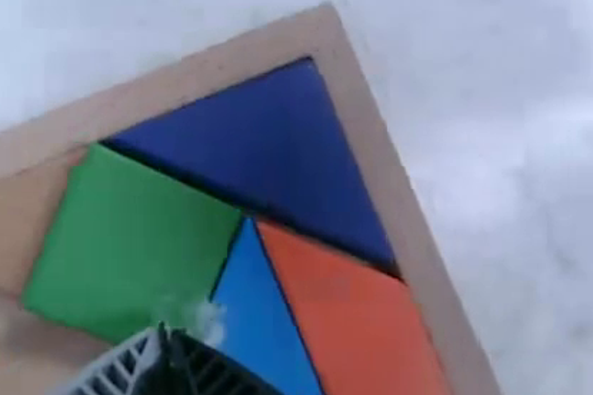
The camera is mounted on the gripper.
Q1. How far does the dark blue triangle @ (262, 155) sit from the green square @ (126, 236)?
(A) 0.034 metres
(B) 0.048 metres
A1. (A)

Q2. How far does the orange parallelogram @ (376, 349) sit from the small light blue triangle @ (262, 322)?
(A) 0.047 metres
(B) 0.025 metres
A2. (B)

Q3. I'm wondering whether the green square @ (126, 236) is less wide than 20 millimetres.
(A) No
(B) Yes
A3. (A)

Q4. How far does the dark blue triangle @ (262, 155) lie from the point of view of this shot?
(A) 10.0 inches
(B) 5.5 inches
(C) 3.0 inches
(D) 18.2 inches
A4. (B)

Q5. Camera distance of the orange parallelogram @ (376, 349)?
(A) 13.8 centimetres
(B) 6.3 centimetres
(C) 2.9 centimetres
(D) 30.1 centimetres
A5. (A)

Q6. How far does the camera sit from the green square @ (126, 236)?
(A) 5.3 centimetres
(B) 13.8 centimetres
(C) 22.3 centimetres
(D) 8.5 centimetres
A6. (B)

